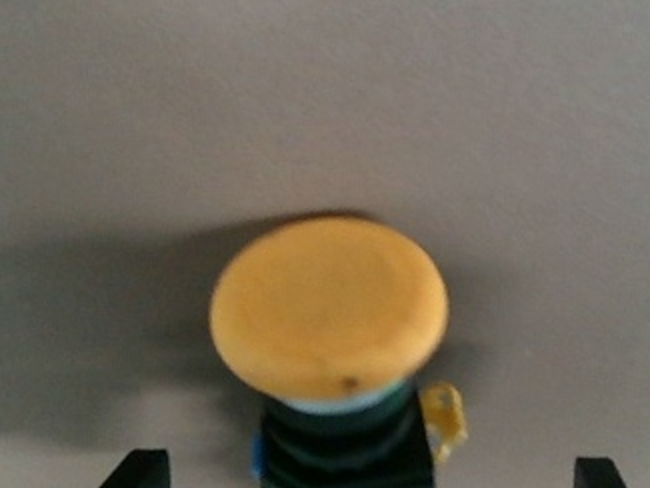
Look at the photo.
depth of the surface at <345, 165>
A) 13.6 cm
B) 24.7 cm
A
depth of the surface at <363, 111>
A) 8.8 cm
B) 13.0 cm
C) 19.0 cm
B
depth of the small orange-capped black push-button at <335, 367>
A) 6.2 cm
B) 12.3 cm
B
